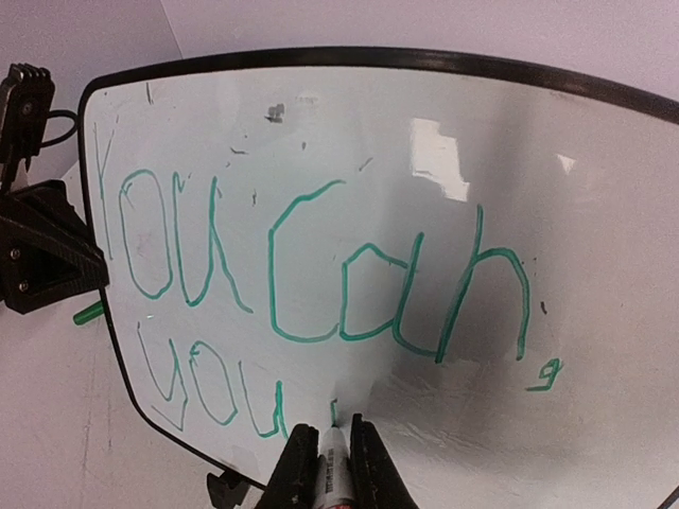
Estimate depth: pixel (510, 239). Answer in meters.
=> The depth is 0.085 m.
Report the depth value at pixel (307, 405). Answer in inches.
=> Depth: 5.3 in.
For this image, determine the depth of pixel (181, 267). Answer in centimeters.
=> I'd say 13.9 cm.
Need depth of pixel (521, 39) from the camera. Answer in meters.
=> The depth is 0.337 m.
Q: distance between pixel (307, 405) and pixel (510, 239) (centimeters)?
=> That's roughly 9.7 cm.
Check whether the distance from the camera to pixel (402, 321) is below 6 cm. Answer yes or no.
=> No
